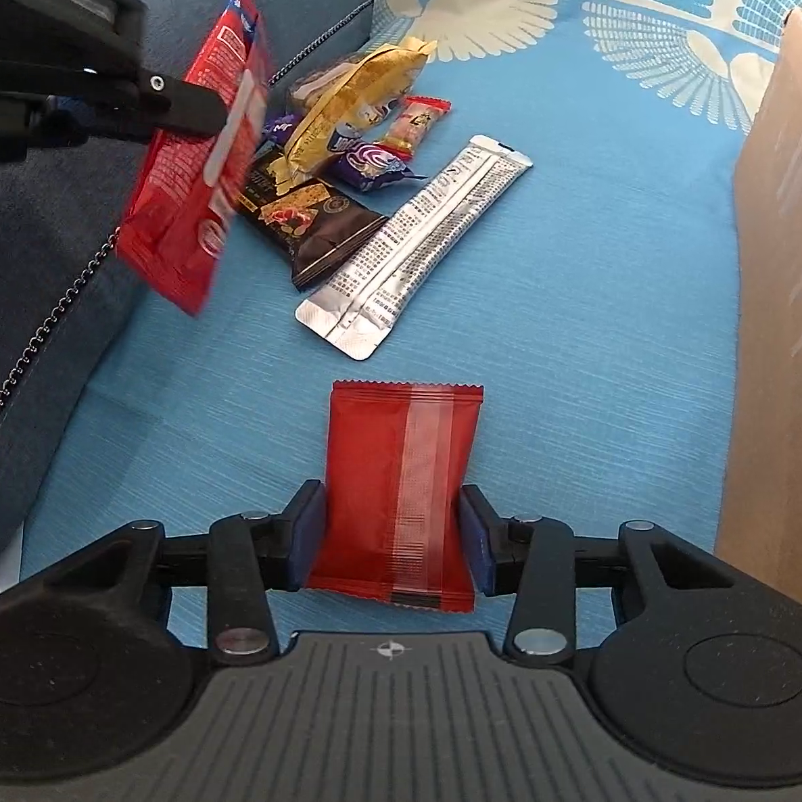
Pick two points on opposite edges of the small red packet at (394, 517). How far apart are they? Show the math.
Actual size ≈ 6.4 cm
Edge pixels: (391, 602), (400, 384)
Size in the image = sqrt((400 - 391)^2 + (602 - 384)^2) = 218 px
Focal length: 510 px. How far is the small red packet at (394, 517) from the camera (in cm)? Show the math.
Depth = focal length * actual size / size in the image = 510 * 6.4 / 218 = 15.0 cm
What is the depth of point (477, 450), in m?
0.19
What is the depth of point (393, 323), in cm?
21.7
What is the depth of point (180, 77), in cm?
23.2
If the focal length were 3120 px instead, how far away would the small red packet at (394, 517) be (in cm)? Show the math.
Depth = focal length * actual size / size in the image = 3120 * 6.4 / 218 = 91.6 cm
